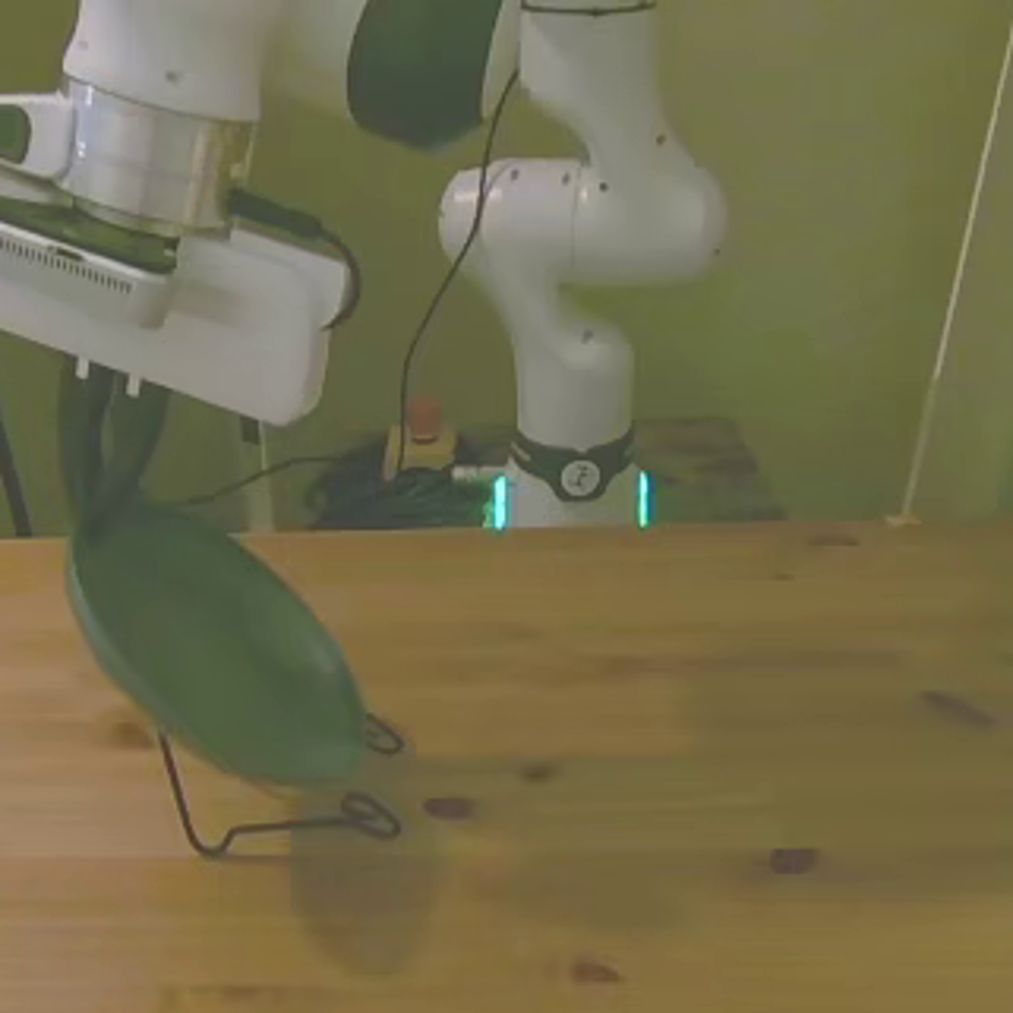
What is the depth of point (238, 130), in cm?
53.1
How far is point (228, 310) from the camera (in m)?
0.561
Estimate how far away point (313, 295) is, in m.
0.550
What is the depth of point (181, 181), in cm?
52.5
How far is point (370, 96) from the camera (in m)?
0.561
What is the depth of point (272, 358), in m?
0.561
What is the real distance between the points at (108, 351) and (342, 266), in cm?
12.1
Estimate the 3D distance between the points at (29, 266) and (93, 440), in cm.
8.7
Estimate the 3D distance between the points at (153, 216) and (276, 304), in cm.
6.4
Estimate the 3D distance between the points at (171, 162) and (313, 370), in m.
0.110
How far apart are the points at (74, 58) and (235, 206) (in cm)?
8.8
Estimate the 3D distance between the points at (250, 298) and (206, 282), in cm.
2.2
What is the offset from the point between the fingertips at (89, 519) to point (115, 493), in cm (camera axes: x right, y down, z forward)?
1.5, -1.2, -0.8
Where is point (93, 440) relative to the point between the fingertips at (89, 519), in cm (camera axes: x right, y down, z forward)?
0.9, -3.7, -3.1
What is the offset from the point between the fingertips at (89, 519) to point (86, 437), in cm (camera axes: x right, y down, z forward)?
0.6, -3.8, -3.2
